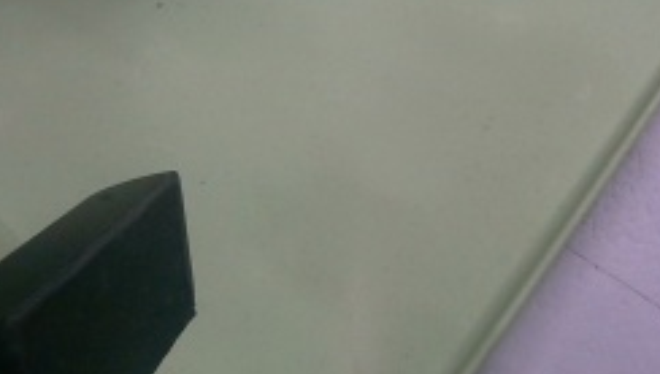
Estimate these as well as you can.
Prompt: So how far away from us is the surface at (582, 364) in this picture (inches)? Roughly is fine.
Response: About 6 in.

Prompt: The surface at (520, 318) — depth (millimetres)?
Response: About 172 mm.

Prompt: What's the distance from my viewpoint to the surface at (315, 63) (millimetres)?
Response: About 231 mm.

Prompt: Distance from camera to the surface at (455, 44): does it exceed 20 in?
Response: No.

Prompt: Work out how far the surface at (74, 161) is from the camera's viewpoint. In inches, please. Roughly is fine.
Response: About 9 in.

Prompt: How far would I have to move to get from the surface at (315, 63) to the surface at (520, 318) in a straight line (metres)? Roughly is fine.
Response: About 0.12 m.

